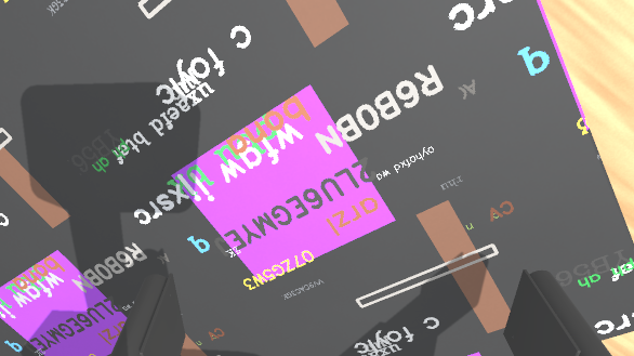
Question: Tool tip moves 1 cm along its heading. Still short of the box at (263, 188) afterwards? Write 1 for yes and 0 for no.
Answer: 1

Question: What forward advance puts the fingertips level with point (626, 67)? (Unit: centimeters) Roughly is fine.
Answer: Estimated 7 cm.

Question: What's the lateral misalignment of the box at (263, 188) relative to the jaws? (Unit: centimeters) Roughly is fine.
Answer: It comes to 2 cm left.

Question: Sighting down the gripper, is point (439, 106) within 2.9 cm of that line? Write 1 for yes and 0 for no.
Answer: 0

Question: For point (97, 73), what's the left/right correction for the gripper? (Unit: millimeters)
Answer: Around 66 mm left.

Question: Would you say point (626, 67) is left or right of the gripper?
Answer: Point (626, 67)? right.

